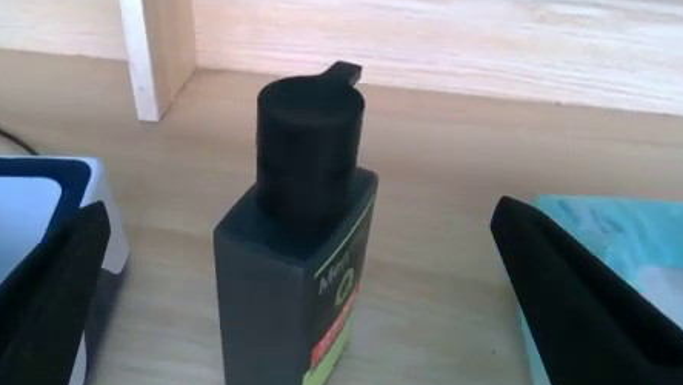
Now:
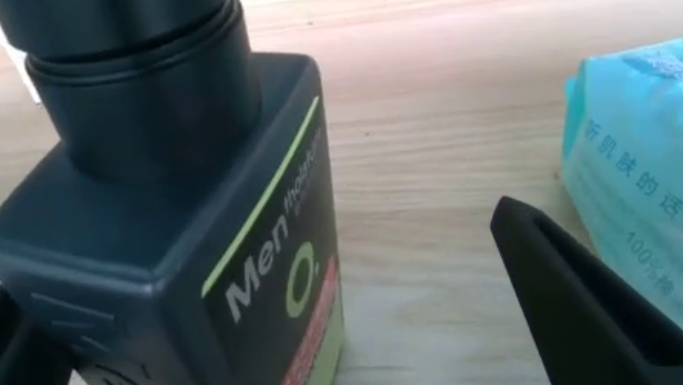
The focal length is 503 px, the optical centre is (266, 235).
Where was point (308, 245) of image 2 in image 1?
[351, 270]
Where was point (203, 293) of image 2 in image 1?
[314, 277]
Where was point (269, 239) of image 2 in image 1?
[340, 260]
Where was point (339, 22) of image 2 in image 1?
[378, 114]
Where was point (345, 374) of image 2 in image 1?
[344, 359]
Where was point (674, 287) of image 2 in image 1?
hidden
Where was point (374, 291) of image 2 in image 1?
[371, 312]
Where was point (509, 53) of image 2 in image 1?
[496, 169]
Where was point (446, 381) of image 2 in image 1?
[407, 375]
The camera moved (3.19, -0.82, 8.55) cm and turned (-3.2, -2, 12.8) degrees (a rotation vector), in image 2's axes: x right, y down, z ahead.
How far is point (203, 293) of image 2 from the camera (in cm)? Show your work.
Match in image 1: (314, 277)
Lens distortion: small
Corrected for the turn = (314, 277) rotated by (3.2, 2, -12.8) degrees = (337, 236)
Shift in x = 337 - 203 = 134 px
Pixels from centre = 337 - 266 = 71 px
Depth = (focal length * move right - pixels from centre * move ahead) / shift = (503 * 3.19 - 71 * 8.55) / 134 = (1604.57 - 607.05) / 134 = 997.52 / 134 = 7.4 cm
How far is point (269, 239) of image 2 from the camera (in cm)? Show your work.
Match in image 1: (340, 260)
Lens distortion: small
Corrected for the turn = (340, 260) rotated by (3.2, 2, -12.8) degrees = (358, 213)
Shift in x = 358 - 269 = 89 px
Pixels from centre = 358 - 266 = 92 px
Depth = (focal length * move right - pixels from centre * move ahead) / shift = (503 * 3.19 - 92 * 8.55) / 89 = (1604.57 - 786.6) / 89 = 817.97 / 89 = 9.2 cm
